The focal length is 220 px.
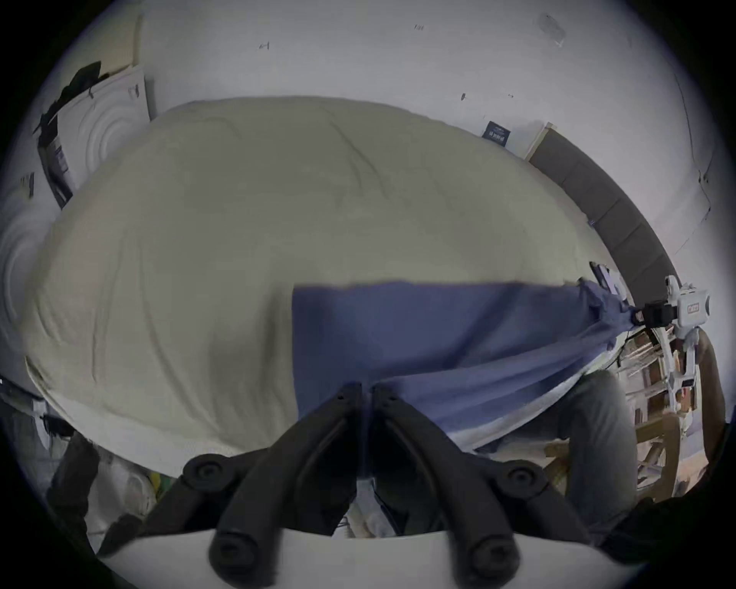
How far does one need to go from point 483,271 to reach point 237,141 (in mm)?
495

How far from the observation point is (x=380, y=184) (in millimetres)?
306

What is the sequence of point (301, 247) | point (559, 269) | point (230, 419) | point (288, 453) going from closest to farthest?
point (288, 453), point (230, 419), point (301, 247), point (559, 269)

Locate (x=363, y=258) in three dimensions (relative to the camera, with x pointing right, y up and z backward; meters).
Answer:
(-0.005, 0.039, -0.226)

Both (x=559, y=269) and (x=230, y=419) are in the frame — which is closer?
(x=230, y=419)

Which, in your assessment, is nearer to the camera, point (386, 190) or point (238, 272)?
point (238, 272)

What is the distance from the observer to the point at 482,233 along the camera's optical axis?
0.309m

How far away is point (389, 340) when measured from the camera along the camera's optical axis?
17.6cm

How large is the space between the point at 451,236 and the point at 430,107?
1.045m

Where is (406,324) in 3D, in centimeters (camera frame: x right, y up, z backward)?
(3.3, -2.5, -18.6)

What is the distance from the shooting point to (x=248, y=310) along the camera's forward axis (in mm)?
170

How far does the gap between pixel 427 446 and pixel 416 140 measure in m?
0.639

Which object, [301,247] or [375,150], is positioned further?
[375,150]

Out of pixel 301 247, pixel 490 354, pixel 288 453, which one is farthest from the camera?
pixel 301 247

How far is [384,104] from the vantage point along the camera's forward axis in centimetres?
77.9

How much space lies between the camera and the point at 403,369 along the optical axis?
0.165 metres

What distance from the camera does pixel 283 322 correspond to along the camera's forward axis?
175mm

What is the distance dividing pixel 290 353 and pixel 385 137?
0.522m

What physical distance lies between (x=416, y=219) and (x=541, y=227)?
0.399 meters

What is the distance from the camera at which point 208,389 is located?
13.0 centimetres

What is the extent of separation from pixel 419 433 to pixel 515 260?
0.341 m

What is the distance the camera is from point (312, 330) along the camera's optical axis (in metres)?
0.172

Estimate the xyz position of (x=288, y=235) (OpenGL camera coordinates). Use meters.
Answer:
(-0.086, 0.064, -0.218)
